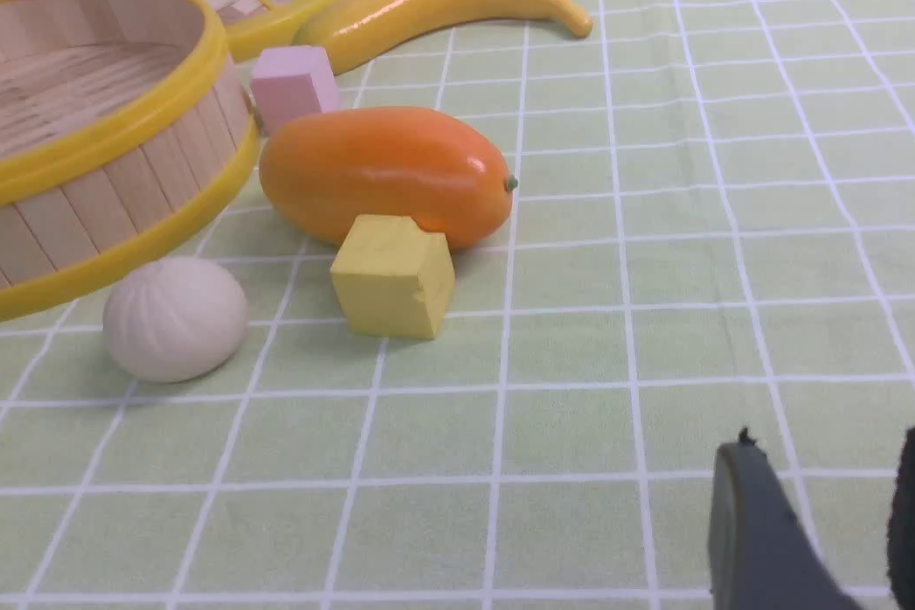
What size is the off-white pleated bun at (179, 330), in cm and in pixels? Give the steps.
Actual size ≈ 4.9 cm
Edge pixels: (152, 261), (198, 376)
Apparent size = √((198 - 152)² + (376 - 261)²) = 124 px
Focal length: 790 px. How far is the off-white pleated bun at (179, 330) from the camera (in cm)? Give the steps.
Depth = focal length × actual size / apparent size = 790 × 4.9 / 124 = 31.2 cm
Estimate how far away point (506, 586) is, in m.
0.252
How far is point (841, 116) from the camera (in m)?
0.418
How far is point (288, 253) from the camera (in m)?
0.387
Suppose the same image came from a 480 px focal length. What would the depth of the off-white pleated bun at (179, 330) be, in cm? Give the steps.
Depth = focal length × actual size / apparent size = 480 × 4.9 / 124 = 19.0 cm
